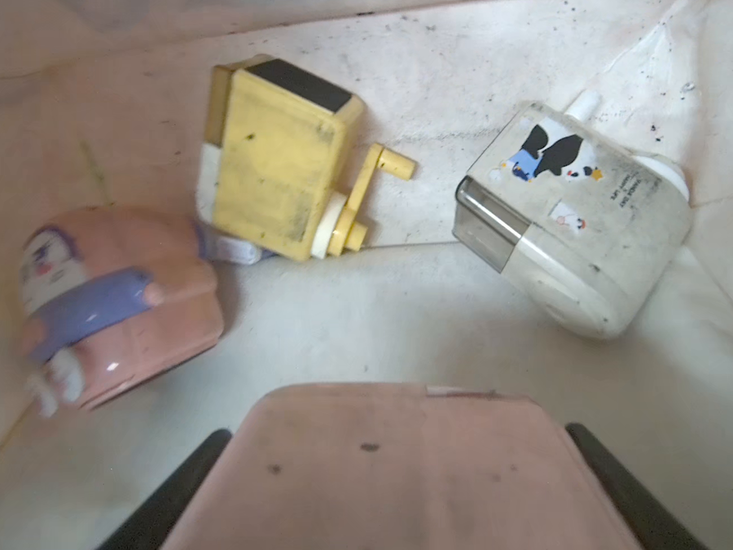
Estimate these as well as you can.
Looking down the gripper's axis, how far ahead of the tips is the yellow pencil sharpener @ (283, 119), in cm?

10.6 cm.

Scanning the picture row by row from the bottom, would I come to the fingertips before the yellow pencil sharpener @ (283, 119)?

Yes.

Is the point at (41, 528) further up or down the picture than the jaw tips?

Down.

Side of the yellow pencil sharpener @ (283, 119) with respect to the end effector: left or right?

Left.

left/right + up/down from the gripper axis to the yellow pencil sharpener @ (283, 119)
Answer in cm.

Left by 5.0 cm and up by 5.7 cm.

